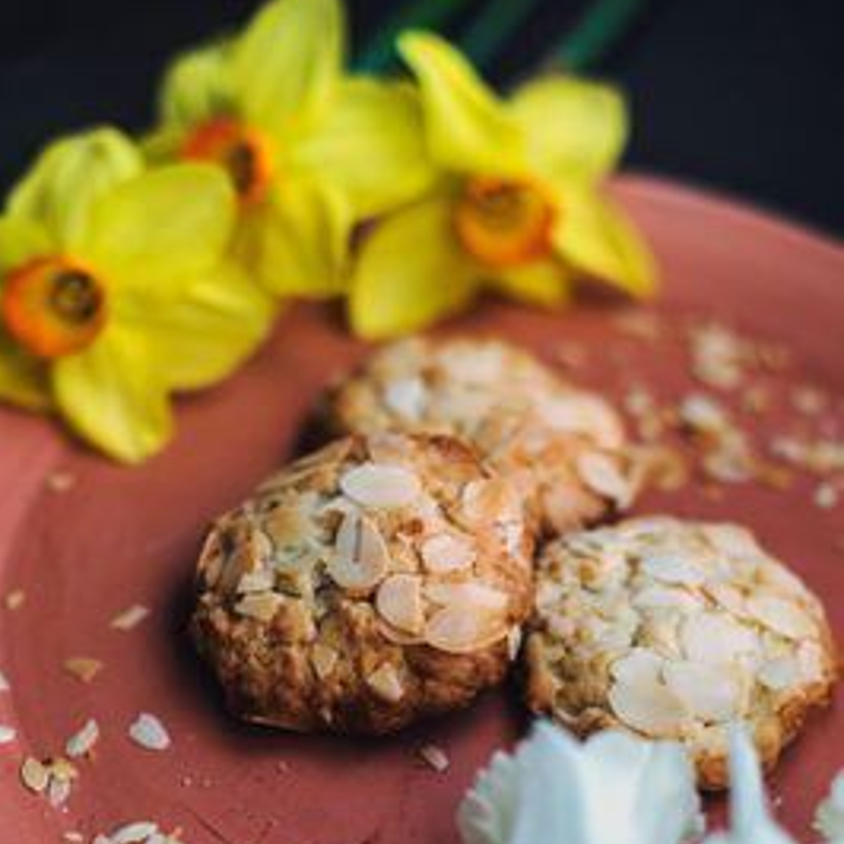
A string stretched from the yellow daffodil seen at (96, 290) to the almond cookie seen at (366, 588) would measure 4 inches.
Of the two, the spot at (636, 385) and the almond cookie seen at (366, 588), the farther is the spot at (636, 385).
The 3D distance between the daffodil petal seen at (201, 325) and the spot at (429, 629) comes to 4 inches.
